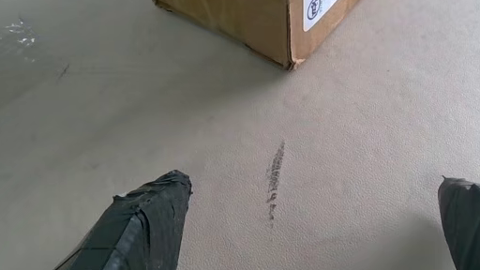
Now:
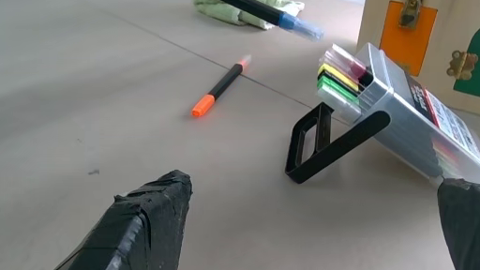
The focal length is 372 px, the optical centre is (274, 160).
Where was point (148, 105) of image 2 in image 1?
out of view
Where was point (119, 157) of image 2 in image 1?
out of view
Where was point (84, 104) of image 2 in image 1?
out of view
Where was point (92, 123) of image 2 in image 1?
out of view
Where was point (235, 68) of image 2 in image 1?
out of view
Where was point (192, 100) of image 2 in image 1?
out of view
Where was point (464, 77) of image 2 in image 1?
out of view
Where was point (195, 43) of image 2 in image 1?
out of view
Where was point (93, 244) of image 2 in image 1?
on the gripper
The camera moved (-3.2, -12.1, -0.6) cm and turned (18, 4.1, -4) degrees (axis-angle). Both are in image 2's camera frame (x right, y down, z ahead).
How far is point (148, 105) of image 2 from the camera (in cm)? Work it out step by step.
Match in image 1: out of view, so can't triangulate
Depth ≈ 37.9 cm
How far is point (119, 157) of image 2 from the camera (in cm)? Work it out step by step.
Match in image 1: out of view, so can't triangulate
Depth ≈ 31.4 cm
